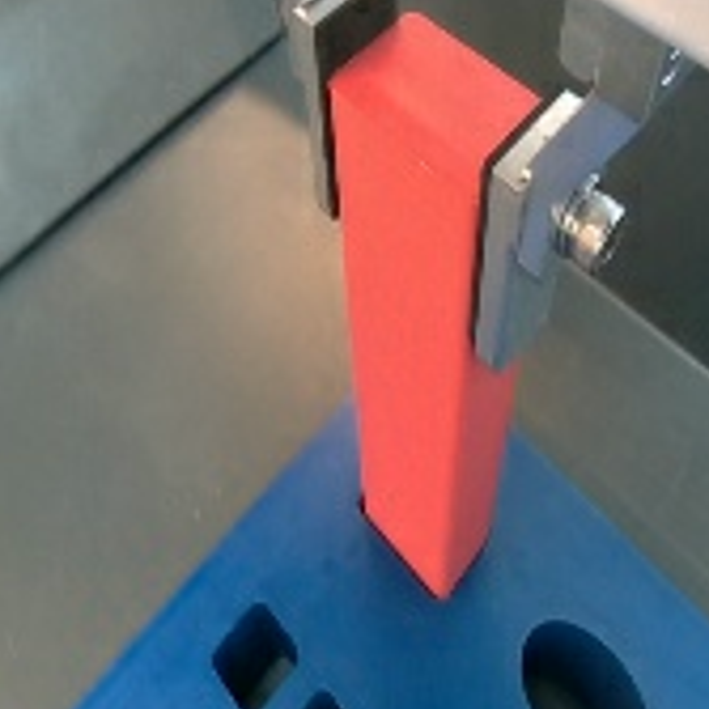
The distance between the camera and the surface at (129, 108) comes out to 40.3 cm.
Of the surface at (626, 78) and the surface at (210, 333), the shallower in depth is the surface at (626, 78).
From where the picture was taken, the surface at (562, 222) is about 10.8 cm away.
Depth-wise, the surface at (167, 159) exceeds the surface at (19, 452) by 8.3 cm.
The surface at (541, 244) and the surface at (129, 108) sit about 34.8 cm from each other.
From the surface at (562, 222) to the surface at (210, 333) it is 26.0 cm.
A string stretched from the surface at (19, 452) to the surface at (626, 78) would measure 30.6 cm.
